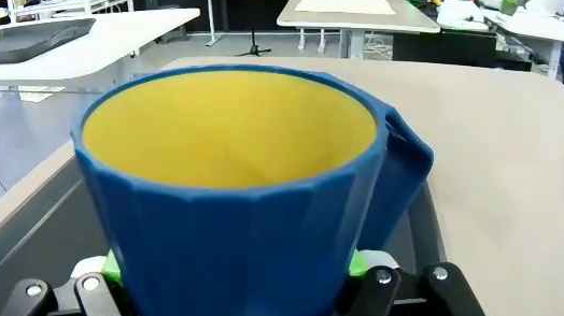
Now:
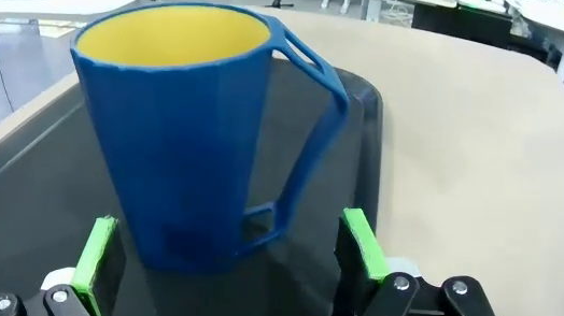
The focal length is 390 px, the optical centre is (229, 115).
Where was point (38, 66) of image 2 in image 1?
[21, 132]
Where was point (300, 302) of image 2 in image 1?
out of view
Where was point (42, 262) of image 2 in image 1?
out of view
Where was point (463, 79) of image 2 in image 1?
[479, 108]
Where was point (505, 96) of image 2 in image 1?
[524, 120]
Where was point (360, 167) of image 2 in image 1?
[407, 229]
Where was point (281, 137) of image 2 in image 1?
hidden
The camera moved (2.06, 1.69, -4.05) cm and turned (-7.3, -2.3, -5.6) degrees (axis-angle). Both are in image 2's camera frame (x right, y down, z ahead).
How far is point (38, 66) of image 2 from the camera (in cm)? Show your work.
Same point in image 1: (21, 132)
Lens distortion: too large to triangulate
Estimated depth ≈ 247.5 cm
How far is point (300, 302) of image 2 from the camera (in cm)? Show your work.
Same point in image 1: out of view, so can't triangulate
Estimated depth ≈ 17.1 cm
